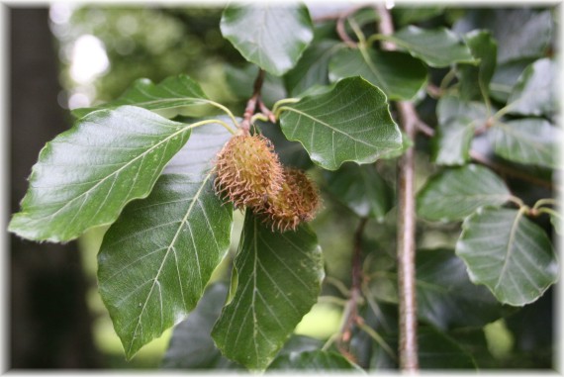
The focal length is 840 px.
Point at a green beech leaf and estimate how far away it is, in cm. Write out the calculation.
Pixel: (165, 246)
Endpoints: (126, 353), (219, 126)
Apparent size = √((219 - 126)² + (353 - 126)²) = 245 px
Physical size ≈ 7.9 cm
Distance = focal length · physical size / apparent size = 840 · 7.9 / 245 = 27.1 cm
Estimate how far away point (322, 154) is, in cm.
26.9
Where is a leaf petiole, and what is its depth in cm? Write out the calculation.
Pixel: (209, 123)
Endpoints: (188, 125), (235, 132)
Apparent size = √((235 - 188)² + (132 - 125)²) = 48 px
Physical size ≈ 1.6 cm
Distance = focal length · physical size / apparent size = 840 · 1.6 / 48 = 28.0 cm
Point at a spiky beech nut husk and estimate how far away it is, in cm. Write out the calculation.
Pixel: (247, 170)
Endpoints: (241, 207), (254, 135)
Apparent size = √((254 - 241)² + (207 - 135)²) = 73 px
Physical size ≈ 2.5 cm
Distance = focal length · physical size / apparent size = 840 · 2.5 / 73 = 28.8 cm
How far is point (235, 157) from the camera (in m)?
0.28
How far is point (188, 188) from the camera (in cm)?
28.0
